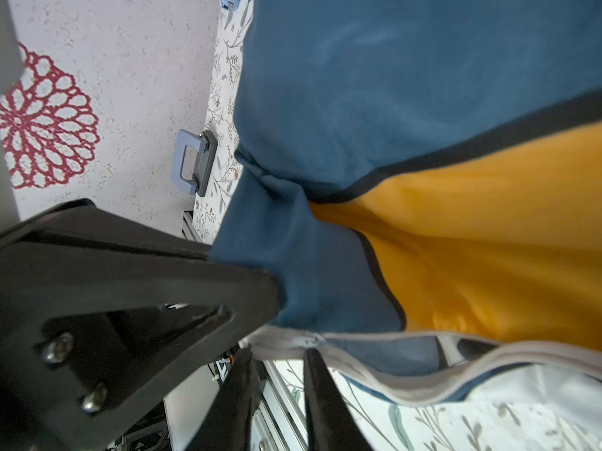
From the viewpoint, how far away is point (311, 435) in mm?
76

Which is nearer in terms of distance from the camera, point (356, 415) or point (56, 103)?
point (356, 415)

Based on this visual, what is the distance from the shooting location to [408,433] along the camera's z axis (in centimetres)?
16.1

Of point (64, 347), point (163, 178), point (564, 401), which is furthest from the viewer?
point (163, 178)

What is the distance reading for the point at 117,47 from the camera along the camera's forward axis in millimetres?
388

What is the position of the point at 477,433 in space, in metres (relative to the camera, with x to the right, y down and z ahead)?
(0.086, 0.096, 0.135)

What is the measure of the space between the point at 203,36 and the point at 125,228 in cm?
52.4

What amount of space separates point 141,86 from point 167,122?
7.0 centimetres

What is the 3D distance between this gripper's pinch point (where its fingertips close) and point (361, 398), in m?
0.124

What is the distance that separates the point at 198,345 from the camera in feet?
0.255

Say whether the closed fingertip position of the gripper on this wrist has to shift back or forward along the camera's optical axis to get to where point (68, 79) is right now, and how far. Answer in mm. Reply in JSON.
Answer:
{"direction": "forward", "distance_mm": 268}

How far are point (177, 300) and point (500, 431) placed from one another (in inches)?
6.15

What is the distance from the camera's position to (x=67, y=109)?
377mm

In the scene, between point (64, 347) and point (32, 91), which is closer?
point (64, 347)

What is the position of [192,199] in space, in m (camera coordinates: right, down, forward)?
(-0.257, -0.057, 0.573)

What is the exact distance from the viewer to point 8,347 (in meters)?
0.057

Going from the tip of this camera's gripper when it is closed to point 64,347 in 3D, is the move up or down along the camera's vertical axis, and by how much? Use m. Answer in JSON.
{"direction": "up", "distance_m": 0.019}

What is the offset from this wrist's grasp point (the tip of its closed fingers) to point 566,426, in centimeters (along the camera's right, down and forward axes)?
(11.3, 2.5, 1.7)

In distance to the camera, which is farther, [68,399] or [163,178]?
[163,178]

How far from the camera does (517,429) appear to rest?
0.124 meters

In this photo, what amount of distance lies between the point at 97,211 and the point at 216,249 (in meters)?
0.048

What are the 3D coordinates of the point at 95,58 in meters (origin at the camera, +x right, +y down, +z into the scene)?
(-0.334, -0.252, 0.375)

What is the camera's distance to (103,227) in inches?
3.11

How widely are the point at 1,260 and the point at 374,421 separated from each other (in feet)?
0.686

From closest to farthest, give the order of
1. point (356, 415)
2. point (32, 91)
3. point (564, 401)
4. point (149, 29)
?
point (564, 401) < point (356, 415) < point (32, 91) < point (149, 29)

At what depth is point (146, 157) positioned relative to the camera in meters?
0.478

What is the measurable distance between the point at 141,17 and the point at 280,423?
0.585m
